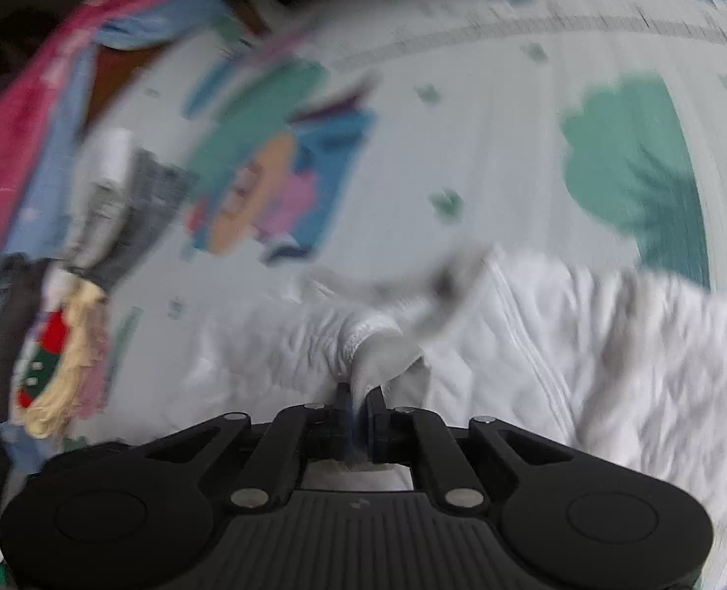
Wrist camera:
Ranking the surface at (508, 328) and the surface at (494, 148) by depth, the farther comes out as the surface at (494, 148).
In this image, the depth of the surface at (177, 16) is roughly 705 mm.
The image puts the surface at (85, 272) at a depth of 482 mm.
